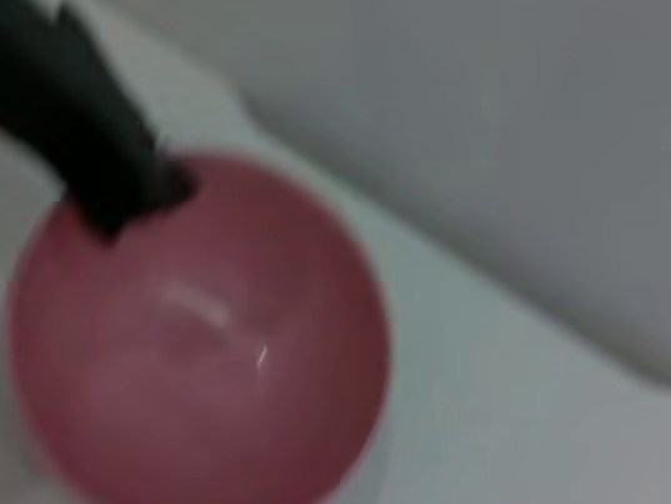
Seen from the camera, pixel 592,464 lies at a depth of 42.1 cm.
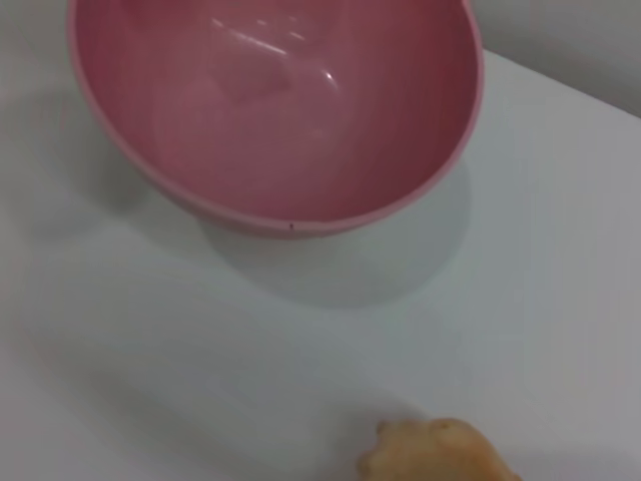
Seen from the camera, pixel 447,192 lies at a depth of 34.1 cm.
